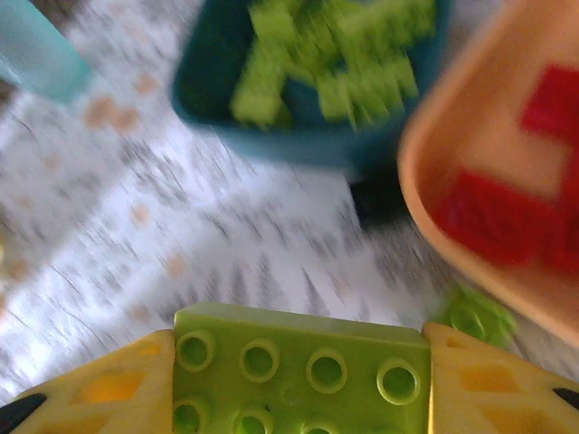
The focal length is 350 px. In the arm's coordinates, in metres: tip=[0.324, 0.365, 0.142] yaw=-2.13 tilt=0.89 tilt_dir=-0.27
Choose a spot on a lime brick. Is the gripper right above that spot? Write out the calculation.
Lime brick: at (298, 363)
Going straight down, the gripper lands at: (296, 351)
Error right in the picture ≈ 0.005 m
Error up in the picture ≈ -0.003 m
Picture right, in the arm's axes = (cos(yaw), sin(yaw)) = (cos(-2.13), sin(-2.13)) = (-0.531, -0.848)
Picture up, in the arm's axes = (-sin(yaw), cos(yaw)) = (0.848, -0.531)
Move = error right × picture right + error up × picture up = 0.005 × (-0.531, -0.848) + (-0.003) × (0.848, -0.531) = (-0.005, -0.003) m
New position = tip + move = (0.324, 0.365) + (-0.005, -0.003) = (0.319, 0.362) m
Distance to move = √((-0.005)² + (-0.003)²) = 0.006 m
Lined up (within 0.02 m)? 0.006 < 0.02, so yes
